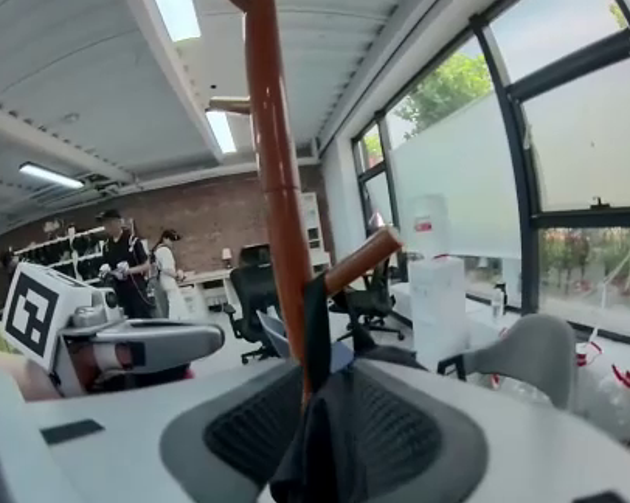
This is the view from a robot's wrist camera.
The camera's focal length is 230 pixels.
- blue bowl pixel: Not in view
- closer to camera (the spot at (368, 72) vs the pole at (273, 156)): pole at (273, 156)
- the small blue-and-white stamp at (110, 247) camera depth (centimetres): Can't see any small blue-and-white stamp
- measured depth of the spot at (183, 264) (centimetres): 428
